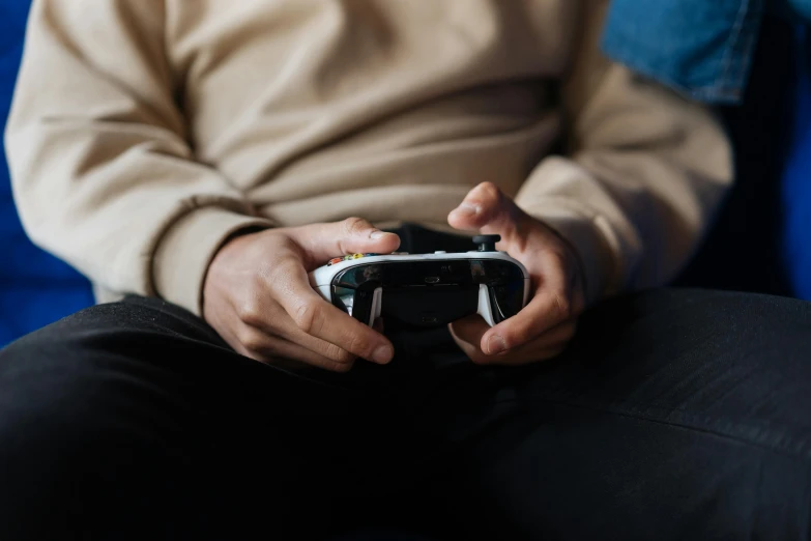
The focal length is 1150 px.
Say how far the surface at (385, 304) is from the white game controller at (426, 285).
A: 0.252 m
B: 0.131 m
C: 0.068 m
D: 0.036 m
=> D
Which is the more faraway one, the surface at (729, 23) or the white game controller?
A: the surface at (729, 23)
B: the white game controller
=> A
What's the z-distance of the surface at (434, 437) from the camera?
A: 0.897 m
B: 0.204 m
C: 0.428 m
=> A
Tell me the distance from the viewpoint to the surface at (512, 223).
A: 1.425 m
B: 0.544 m
C: 2.307 m
D: 0.880 m
=> D
Under 1 m from the camera, the surface at (385, 304)?
A: No
B: Yes
=> B
Judging from the image, how far is the surface at (512, 223) from the surface at (434, 437)?
A: 0.545 m
B: 0.101 m
C: 0.178 m
D: 0.311 m
=> C
